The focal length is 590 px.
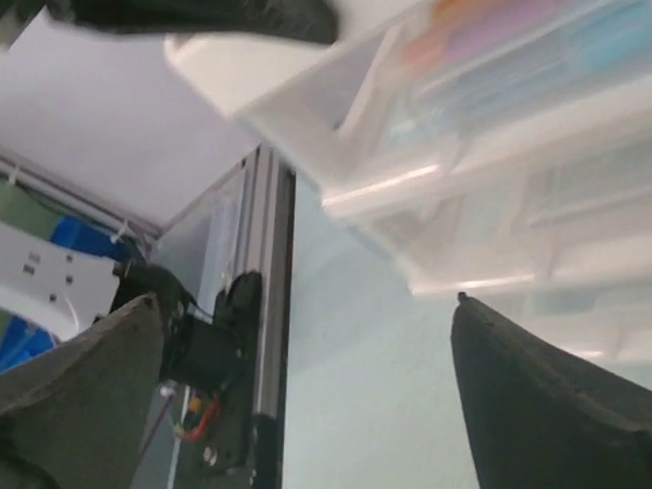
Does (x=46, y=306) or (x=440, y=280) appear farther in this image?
(x=46, y=306)

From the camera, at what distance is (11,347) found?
925mm

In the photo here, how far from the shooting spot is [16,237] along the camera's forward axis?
1.399ft

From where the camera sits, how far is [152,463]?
0.597m

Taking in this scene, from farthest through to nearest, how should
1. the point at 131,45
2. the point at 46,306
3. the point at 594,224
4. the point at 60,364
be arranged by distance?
the point at 131,45, the point at 46,306, the point at 594,224, the point at 60,364

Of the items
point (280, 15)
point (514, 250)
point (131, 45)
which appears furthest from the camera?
point (131, 45)

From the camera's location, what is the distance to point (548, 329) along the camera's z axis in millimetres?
301

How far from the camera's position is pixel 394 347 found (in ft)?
1.393

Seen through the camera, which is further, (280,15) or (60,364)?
(280,15)

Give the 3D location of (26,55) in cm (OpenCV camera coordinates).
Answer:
(-34.0, -21.5, 65.0)

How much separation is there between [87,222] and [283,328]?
0.427 m

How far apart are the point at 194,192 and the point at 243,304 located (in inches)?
11.63

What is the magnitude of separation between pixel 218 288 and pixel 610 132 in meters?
0.531

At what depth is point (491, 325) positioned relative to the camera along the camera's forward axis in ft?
0.392

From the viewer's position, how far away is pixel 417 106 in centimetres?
21.1

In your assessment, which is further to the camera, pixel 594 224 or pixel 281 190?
pixel 281 190

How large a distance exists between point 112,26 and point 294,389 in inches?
14.41

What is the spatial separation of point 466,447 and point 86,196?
667mm

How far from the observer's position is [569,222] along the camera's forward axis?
24.0 cm

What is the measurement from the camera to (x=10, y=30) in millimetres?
164

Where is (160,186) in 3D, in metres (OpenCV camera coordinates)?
(-0.232, -0.081, 0.817)

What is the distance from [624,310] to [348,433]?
22.1cm

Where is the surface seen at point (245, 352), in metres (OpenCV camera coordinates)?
(-0.076, 0.101, 0.547)
